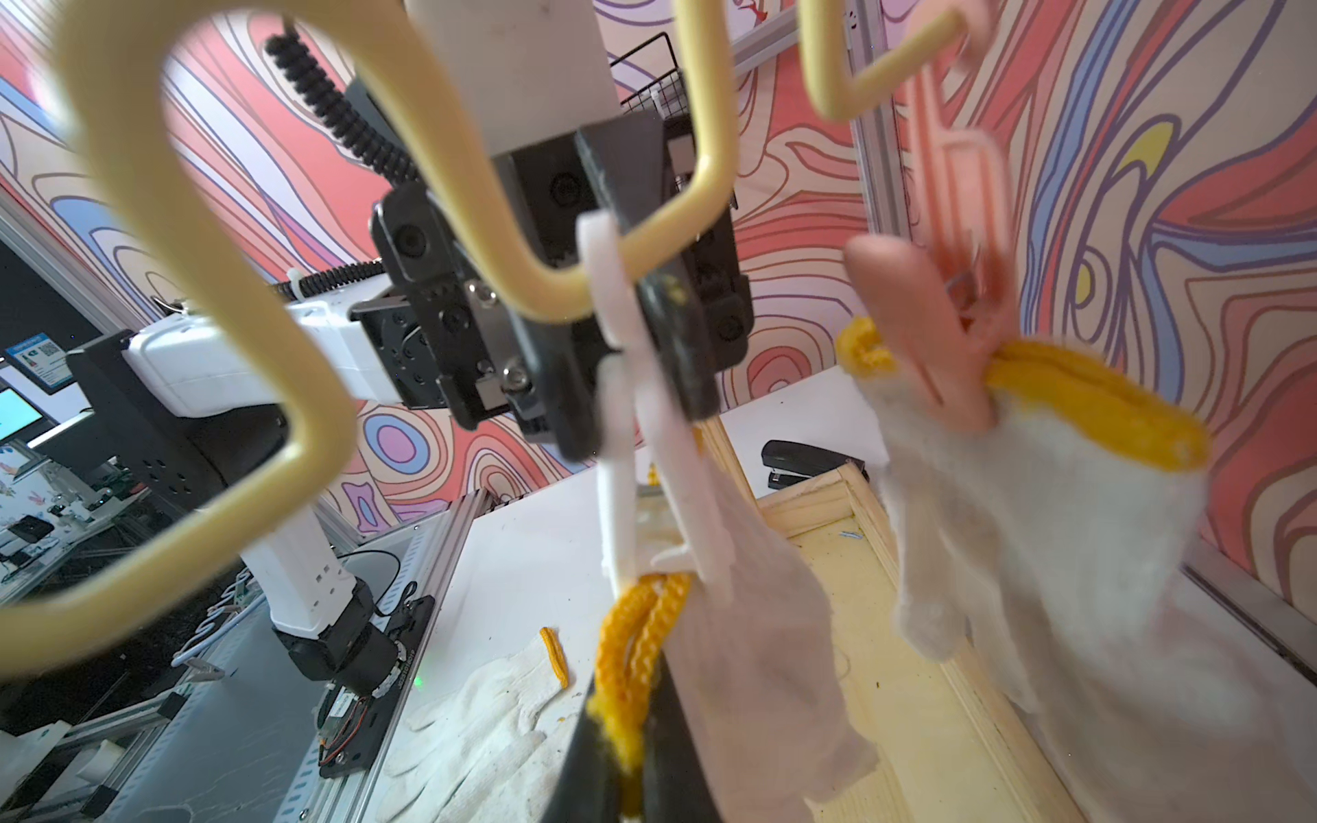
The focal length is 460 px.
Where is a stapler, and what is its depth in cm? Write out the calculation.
Position in the image: (805, 456)
Endpoints: (764, 466), (850, 456)
Size in pixels = √((850 - 764)² + (466 - 456)²) = 87 px
Actual size ≈ 8.6 cm
Depth = focal length × actual size / size in pixels = 460 × 8.6 / 87 = 45.5 cm
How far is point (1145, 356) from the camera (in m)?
0.33
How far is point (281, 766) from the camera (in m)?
0.54
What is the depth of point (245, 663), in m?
0.75
